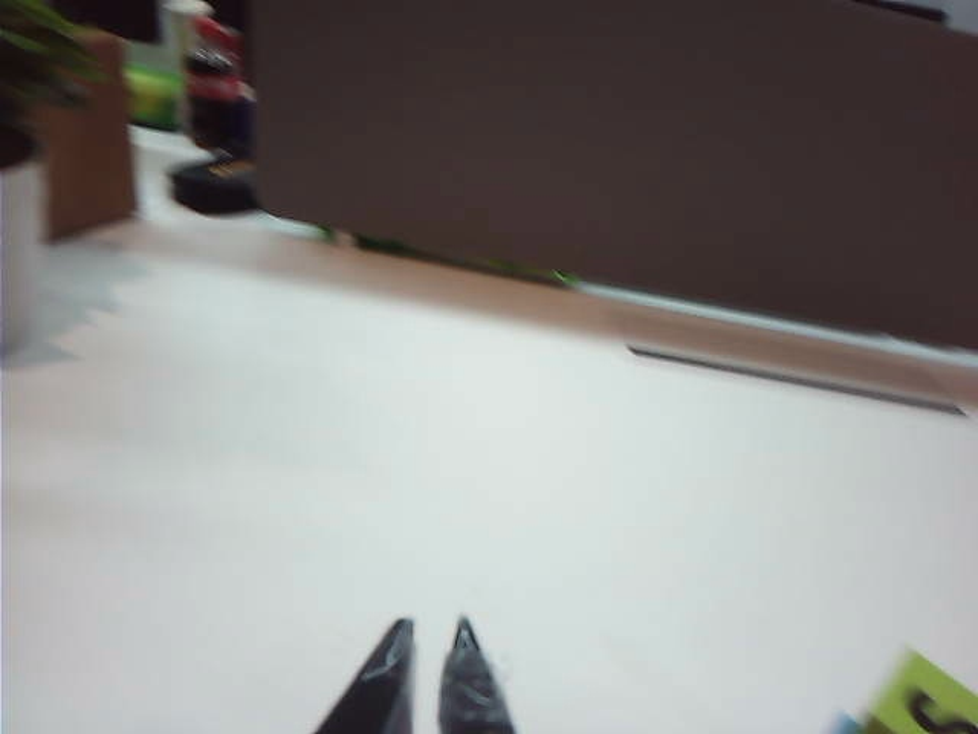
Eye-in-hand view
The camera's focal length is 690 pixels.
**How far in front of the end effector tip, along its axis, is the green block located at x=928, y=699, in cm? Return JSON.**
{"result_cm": 11.5}

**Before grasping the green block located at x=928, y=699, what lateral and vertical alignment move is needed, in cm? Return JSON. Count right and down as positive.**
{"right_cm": 17.8, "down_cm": 17.0}

